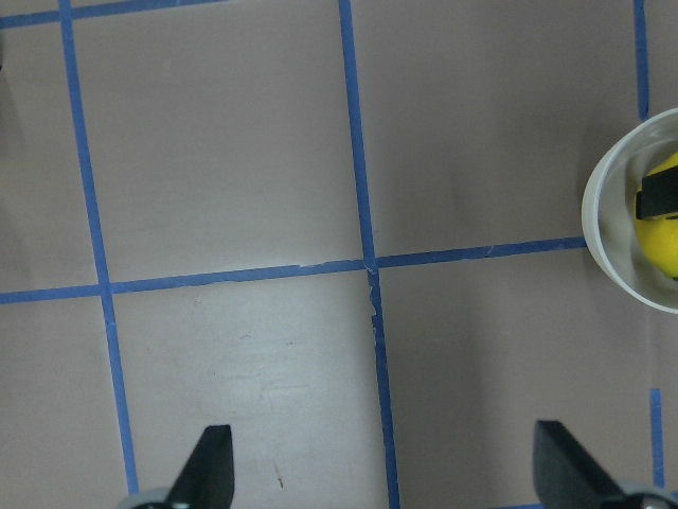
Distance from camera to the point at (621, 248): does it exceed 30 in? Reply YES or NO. NO
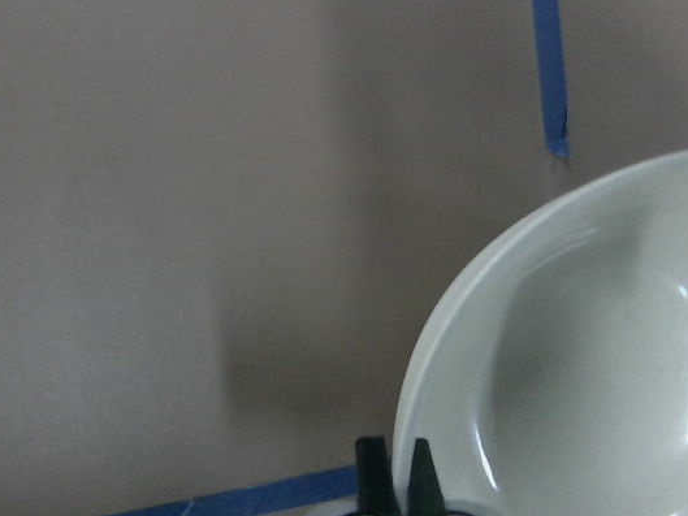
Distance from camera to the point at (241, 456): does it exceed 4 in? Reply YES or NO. YES
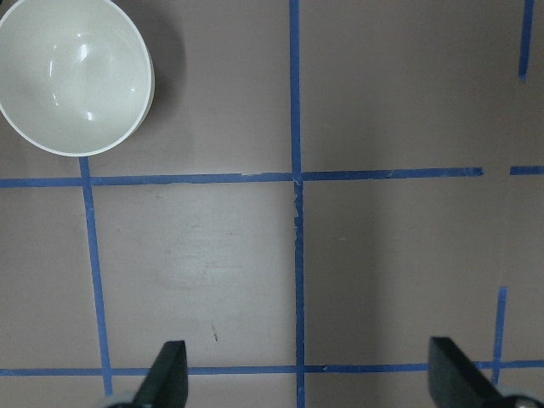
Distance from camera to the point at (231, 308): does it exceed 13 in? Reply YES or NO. YES
